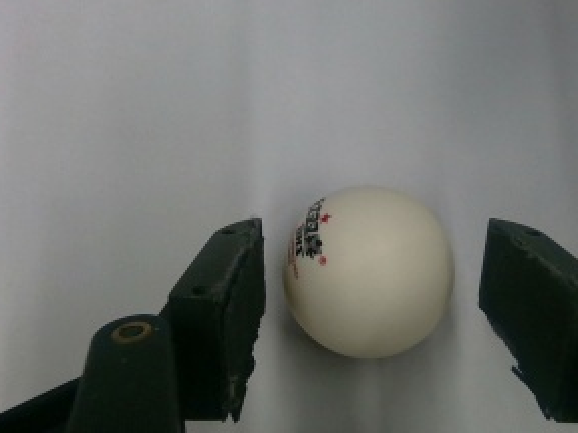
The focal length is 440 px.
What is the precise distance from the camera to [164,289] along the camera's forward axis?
0.136m

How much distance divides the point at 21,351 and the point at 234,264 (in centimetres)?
9.7

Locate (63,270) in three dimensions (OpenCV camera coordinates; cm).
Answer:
(-6.8, 1.7, 14.1)

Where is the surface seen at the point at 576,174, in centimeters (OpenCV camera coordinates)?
(8.7, -1.3, 12.4)

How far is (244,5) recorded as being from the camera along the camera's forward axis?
0.149m

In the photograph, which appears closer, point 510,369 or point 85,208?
point 510,369

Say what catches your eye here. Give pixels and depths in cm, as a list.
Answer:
- white ping-pong ball (367, 284): 9.0 cm

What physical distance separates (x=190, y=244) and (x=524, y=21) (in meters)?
0.128

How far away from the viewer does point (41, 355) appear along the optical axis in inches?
5.39

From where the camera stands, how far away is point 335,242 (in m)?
0.093

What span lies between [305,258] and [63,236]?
0.087 metres

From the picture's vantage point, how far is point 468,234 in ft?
0.412

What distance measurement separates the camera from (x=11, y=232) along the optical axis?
0.145 m

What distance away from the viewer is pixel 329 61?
14.1cm

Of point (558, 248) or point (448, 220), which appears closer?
point (558, 248)

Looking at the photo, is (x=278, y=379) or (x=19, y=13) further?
(x=19, y=13)

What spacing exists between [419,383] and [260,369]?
46mm

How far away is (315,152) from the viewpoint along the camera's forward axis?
13.7 cm
